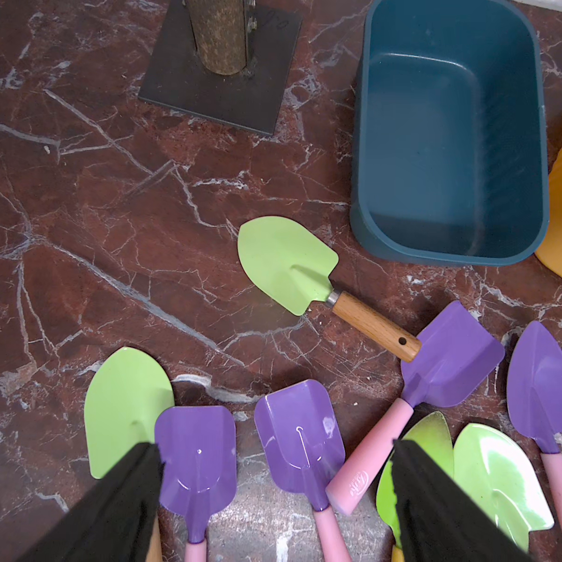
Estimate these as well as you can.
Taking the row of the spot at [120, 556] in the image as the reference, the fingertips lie above it.
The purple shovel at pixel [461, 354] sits 27 cm from the gripper's fingertips.
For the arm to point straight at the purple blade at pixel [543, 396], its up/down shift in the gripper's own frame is 14 cm down.
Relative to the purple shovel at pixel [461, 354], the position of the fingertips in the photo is lower.
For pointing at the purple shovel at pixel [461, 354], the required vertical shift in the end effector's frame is down.
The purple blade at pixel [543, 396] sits 34 cm from the gripper's fingertips.
